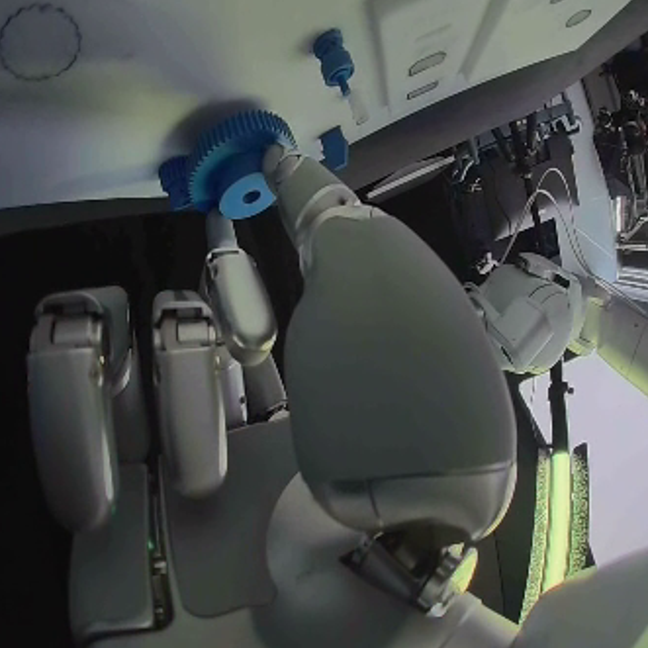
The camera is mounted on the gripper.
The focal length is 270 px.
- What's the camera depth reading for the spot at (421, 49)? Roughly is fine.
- Somewhere near 4 inches.
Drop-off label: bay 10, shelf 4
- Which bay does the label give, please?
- Bay 10
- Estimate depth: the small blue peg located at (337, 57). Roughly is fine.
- The depth is 3 inches.
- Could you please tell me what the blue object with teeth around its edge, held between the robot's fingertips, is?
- It is a gear.
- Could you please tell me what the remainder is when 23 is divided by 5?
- The remainder is 3.
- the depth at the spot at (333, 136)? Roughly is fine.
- Depth: 7 inches.
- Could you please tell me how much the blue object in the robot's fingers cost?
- I can't tell from a photo.
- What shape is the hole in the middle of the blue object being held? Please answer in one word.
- Round
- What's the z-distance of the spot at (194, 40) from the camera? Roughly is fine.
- Approximately 2 inches.
